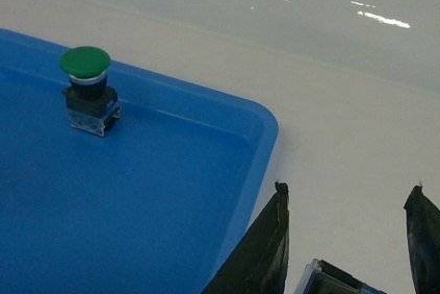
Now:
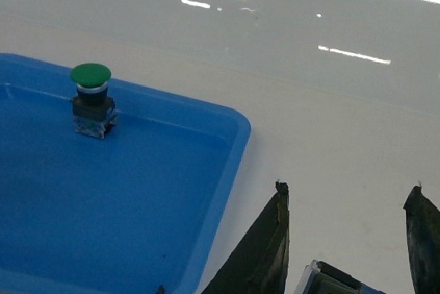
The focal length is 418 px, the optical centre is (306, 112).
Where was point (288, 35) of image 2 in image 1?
[326, 10]
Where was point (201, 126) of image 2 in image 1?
[220, 122]
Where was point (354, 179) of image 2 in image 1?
[400, 193]
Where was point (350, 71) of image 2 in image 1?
[396, 54]
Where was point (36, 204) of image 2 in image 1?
[17, 222]
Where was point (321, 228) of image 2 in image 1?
[361, 260]
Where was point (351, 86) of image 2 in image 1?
[396, 72]
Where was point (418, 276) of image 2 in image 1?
on the gripper
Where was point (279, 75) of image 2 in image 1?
[313, 56]
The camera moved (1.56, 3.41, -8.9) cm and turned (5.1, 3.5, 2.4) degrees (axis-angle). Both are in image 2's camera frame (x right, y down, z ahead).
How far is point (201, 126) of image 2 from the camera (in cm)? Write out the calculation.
In image 1: (220, 122)
Lens distortion: small
Without the rotation = (220, 122) rotated by (-5.1, -3.5, -2.4) degrees = (194, 164)
Disparity in y = 164 − 126 = 38 px
Pixels from centre = 164 − 112 = 52 px
Depth = (focal length × move down − pixels from centre × move ahead) / disparity = (418 × 3.41 − 52 × (-8.9)) / 38 = (1425.38 − (-462.8)) / 38 = 1888.18 / 38 = 49.7 cm
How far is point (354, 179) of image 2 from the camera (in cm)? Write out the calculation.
In image 1: (400, 193)
Lens distortion: small
Without the rotation = (400, 193) rotated by (-5.1, -3.5, -2.4) degrees = (379, 228)
Disparity in y = 228 − 179 = 49 px
Pixels from centre = 228 − 112 = 116 px
Depth = (focal length × move down − pixels from centre × move ahead) / disparity = (418 × 3.41 − 116 × (-8.9)) / 49 = (1425.38 − (-1032.4)) / 49 = 2457.78 / 49 = 50.2 cm
